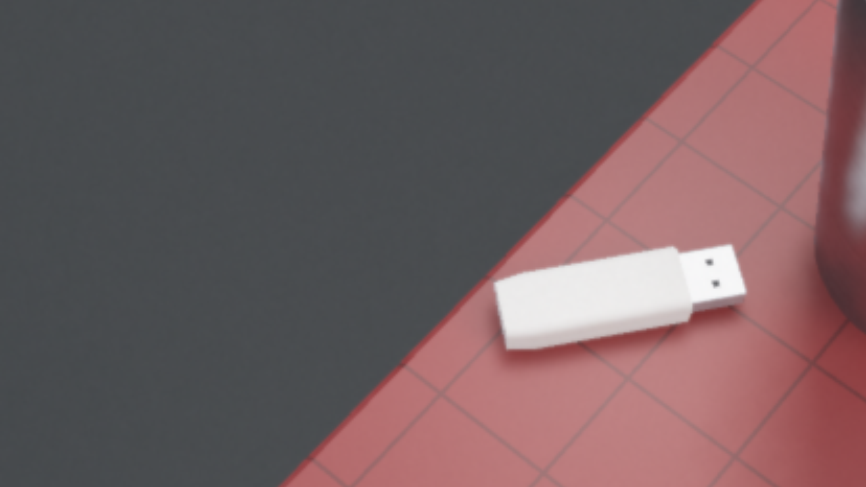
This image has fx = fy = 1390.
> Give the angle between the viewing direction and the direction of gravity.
32 degrees
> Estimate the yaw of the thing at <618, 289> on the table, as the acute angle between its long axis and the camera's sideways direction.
9 degrees
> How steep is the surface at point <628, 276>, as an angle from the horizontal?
0 degrees
